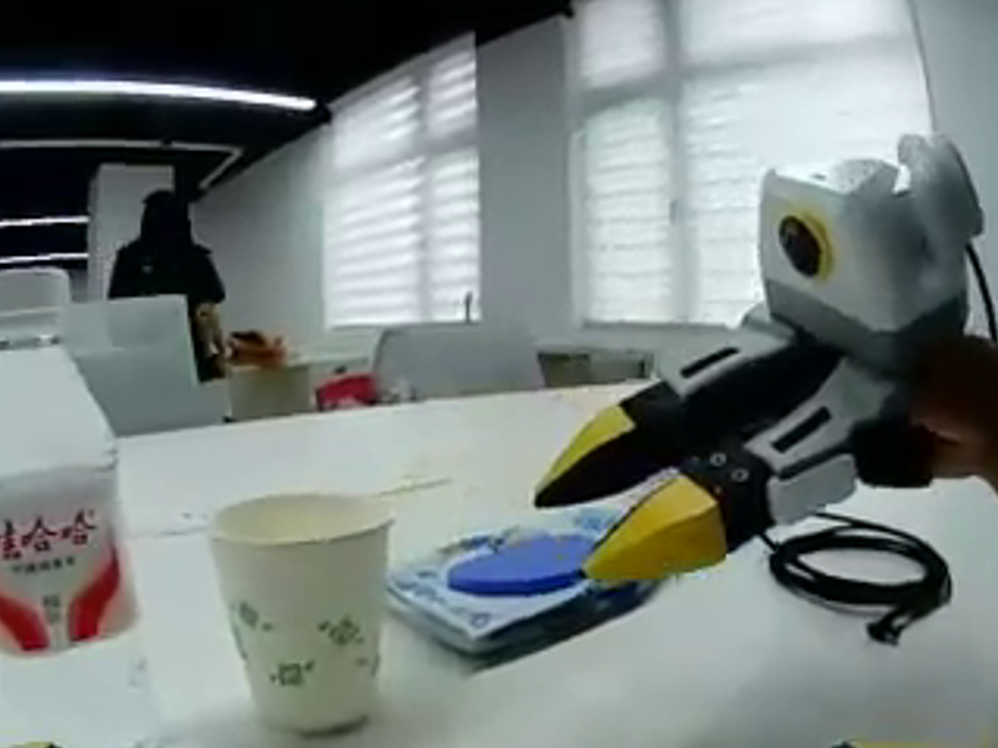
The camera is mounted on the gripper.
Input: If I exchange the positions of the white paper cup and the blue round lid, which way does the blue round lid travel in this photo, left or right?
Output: left
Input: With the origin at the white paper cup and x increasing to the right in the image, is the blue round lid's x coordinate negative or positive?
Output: positive
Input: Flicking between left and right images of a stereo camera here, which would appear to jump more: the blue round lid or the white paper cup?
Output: the white paper cup
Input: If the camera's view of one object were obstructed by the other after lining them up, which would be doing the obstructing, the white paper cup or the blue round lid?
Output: the white paper cup
